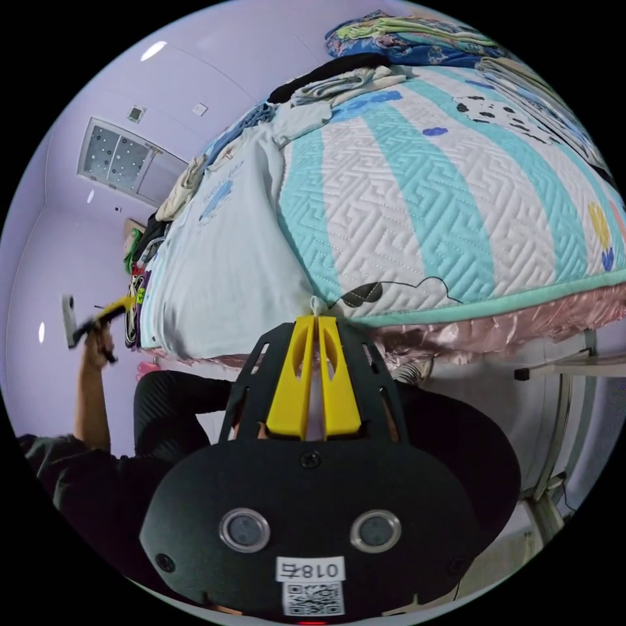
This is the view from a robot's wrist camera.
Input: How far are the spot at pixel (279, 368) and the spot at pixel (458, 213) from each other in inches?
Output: Just about 7.2 inches.
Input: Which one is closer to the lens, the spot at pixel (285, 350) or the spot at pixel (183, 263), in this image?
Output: That's the spot at pixel (285, 350).
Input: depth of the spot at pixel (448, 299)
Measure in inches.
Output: About 5.4 inches from the camera.
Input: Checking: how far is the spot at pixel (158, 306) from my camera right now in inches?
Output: Estimated at 18.6 inches.
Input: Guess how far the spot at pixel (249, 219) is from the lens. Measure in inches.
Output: 10.0 inches from the camera.
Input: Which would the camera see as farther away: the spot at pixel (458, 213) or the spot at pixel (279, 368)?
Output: It's the spot at pixel (458, 213).
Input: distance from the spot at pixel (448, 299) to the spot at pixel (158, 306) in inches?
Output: About 27.9 inches.
